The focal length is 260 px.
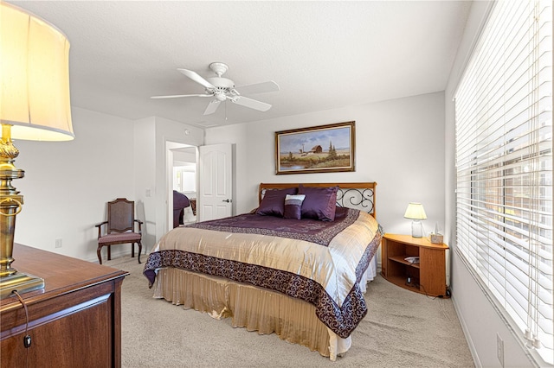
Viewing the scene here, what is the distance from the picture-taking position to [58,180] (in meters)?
3.92

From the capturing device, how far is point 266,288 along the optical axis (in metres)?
2.15

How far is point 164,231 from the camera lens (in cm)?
483

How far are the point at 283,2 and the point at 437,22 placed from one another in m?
1.24

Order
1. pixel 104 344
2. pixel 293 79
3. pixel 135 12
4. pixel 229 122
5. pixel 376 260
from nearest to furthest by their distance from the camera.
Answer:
1. pixel 104 344
2. pixel 135 12
3. pixel 293 79
4. pixel 376 260
5. pixel 229 122

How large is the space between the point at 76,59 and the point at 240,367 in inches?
121

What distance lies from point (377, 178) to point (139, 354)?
11.3 ft

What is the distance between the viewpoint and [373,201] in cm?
388

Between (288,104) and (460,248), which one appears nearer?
(460,248)

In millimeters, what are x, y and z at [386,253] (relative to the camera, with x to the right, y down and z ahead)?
(1450, 923, 3477)

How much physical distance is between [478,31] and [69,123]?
229 cm

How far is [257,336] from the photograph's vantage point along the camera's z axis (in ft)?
7.06

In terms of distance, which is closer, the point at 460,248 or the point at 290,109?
the point at 460,248

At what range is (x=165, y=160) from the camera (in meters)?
4.90

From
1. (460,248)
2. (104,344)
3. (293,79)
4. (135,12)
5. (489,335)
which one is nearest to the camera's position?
(104,344)

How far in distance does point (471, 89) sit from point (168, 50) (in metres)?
2.59

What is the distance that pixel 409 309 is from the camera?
258 centimetres

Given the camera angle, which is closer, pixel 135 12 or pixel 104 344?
pixel 104 344

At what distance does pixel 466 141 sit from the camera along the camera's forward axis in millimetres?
2242

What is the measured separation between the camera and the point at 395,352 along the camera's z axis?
1.92 meters

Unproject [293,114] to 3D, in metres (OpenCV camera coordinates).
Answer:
(0.29, -1.21, 4.55)

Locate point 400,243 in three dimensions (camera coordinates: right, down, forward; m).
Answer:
(1.56, 0.75, 3.32)

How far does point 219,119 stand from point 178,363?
3.94 metres
